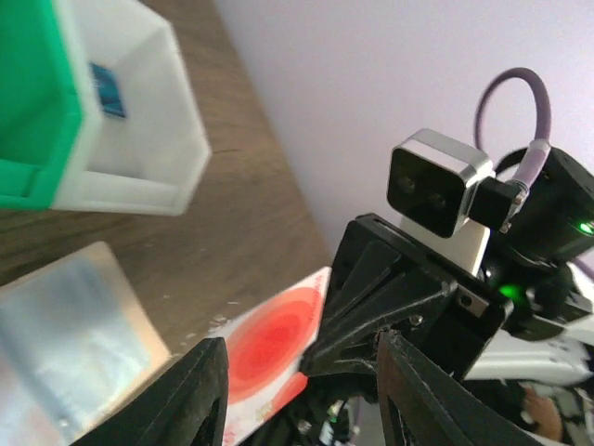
nearer the camera, the surface at (11, 228) or the surface at (326, 17): The surface at (11, 228)
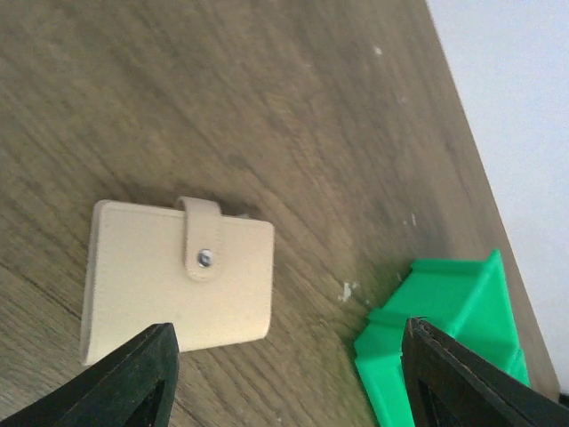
nearer the camera, the surface at (498, 375) or the surface at (401, 403): The surface at (498, 375)
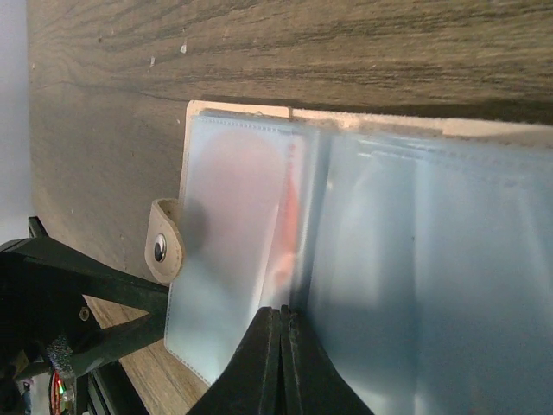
nearer the camera, the surface at (120, 234) or the surface at (40, 153): The surface at (120, 234)
